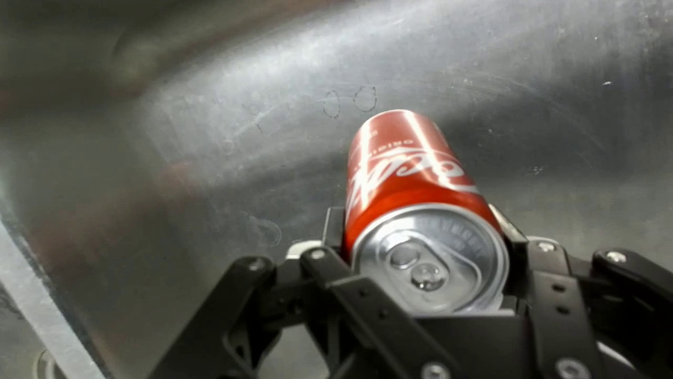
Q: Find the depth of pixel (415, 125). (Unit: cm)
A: Around 18.3 cm
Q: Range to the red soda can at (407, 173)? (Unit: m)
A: Around 0.144 m
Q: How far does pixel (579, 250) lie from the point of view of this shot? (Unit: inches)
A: Around 10.6 in
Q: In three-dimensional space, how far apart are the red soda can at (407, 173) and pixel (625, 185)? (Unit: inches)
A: Around 7.6 in
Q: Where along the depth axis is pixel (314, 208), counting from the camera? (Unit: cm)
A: Around 28.4 cm
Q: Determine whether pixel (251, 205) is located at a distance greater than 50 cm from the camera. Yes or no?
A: No
